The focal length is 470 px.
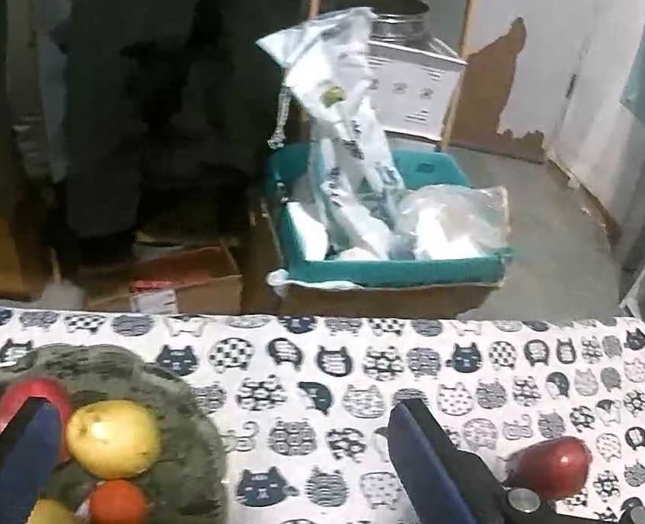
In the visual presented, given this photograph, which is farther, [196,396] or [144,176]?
[144,176]

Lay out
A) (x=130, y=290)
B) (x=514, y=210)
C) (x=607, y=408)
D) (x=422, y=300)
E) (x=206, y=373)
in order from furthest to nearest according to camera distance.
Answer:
(x=514, y=210), (x=130, y=290), (x=422, y=300), (x=607, y=408), (x=206, y=373)

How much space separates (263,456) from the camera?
0.35m

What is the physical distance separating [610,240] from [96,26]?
1.82 meters

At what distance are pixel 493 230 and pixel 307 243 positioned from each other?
28.2 centimetres

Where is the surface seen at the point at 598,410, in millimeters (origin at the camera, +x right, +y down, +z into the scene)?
(352, 174, 492)

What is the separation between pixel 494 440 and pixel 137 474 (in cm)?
34.4

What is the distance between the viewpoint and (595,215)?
5.625 ft

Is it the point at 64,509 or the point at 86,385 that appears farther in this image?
the point at 86,385

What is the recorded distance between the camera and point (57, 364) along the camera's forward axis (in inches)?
14.77

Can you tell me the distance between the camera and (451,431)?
437 millimetres

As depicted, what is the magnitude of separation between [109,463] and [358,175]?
0.49 meters

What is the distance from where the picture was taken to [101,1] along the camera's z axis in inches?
16.81

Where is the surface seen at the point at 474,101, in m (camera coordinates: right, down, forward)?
(0.628, -0.627, 1.748)

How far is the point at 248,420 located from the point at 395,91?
64.1 centimetres

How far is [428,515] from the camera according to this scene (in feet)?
0.28

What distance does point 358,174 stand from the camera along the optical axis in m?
0.64

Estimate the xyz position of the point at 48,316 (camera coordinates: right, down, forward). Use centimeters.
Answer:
(-26.6, 5.4, 40.5)

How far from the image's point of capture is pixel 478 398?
470 mm

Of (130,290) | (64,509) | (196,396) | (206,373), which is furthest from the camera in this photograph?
(130,290)

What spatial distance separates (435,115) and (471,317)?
0.53m

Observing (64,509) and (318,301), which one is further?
(318,301)

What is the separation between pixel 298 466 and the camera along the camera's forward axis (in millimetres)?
352
